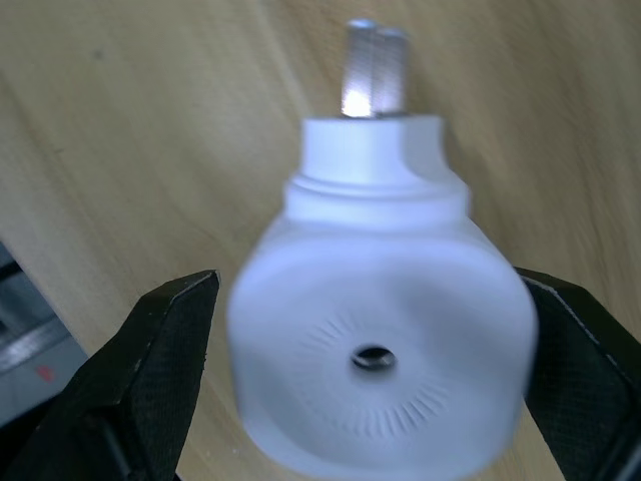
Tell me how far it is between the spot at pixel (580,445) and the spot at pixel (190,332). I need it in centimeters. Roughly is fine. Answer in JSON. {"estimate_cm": 7}
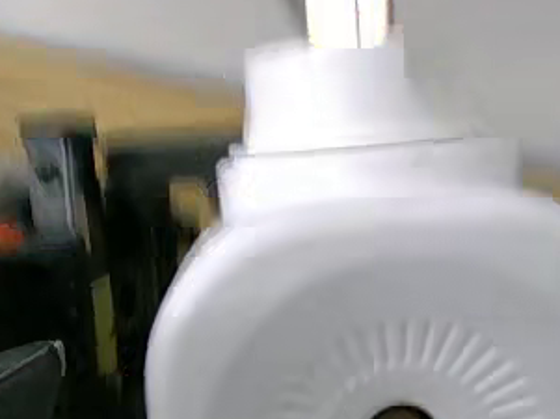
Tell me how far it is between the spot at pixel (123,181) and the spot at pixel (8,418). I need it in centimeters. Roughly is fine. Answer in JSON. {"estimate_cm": 8}
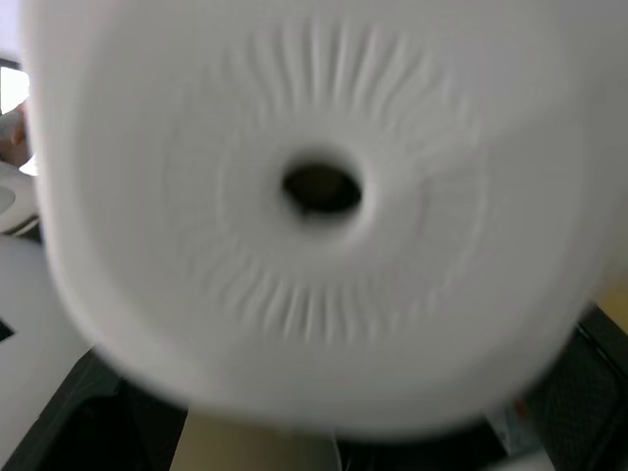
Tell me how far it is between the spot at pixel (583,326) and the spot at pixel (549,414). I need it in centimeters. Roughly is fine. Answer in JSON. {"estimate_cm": 2}
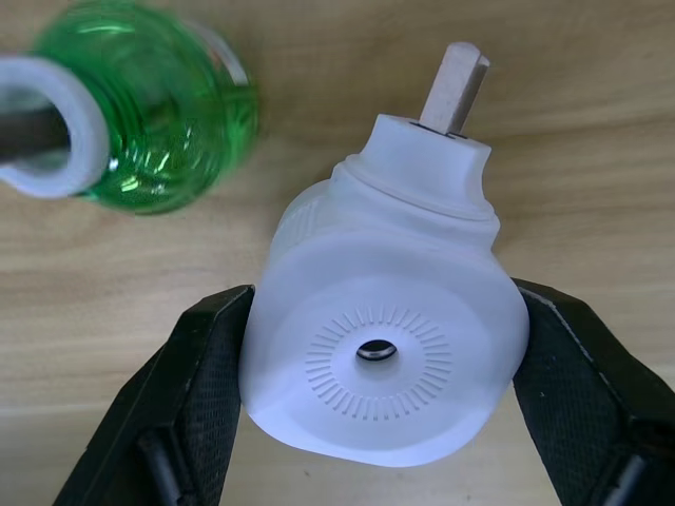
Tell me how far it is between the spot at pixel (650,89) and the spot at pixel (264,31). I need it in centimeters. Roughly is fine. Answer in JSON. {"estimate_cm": 9}
